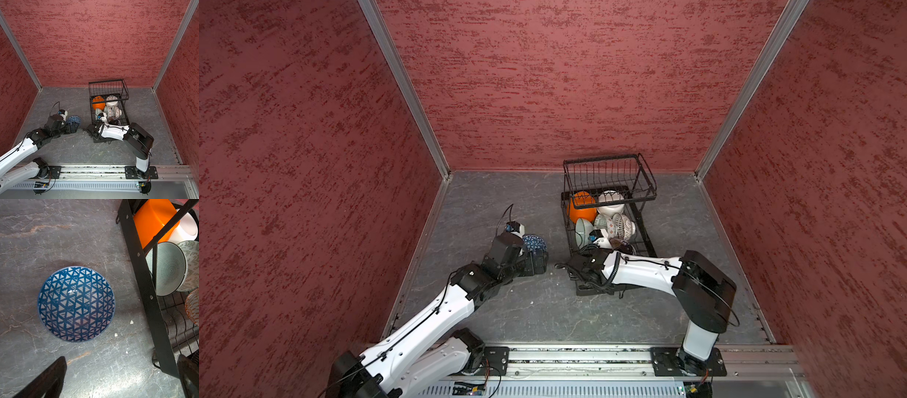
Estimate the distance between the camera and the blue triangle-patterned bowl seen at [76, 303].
23.6 cm

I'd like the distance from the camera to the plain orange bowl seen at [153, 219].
22.3 cm

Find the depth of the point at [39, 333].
22.2 cm

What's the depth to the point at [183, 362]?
7.5 cm

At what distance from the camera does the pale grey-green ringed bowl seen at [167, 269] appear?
23.5 cm

